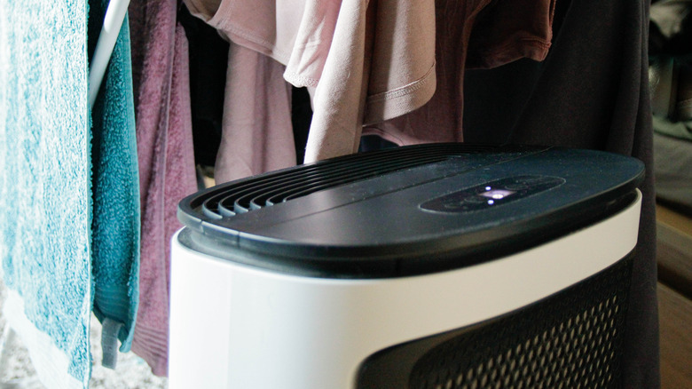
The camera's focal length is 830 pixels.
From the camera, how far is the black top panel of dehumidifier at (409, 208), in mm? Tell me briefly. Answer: The black top panel of dehumidifier at (409, 208) sits 557 millimeters from the camera.
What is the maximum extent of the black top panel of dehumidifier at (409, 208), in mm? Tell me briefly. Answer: Lengthwise, the black top panel of dehumidifier at (409, 208) comes in at around 312 millimeters.
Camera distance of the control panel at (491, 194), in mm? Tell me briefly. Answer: In camera coordinates, the control panel at (491, 194) has a depth of 589 millimeters.
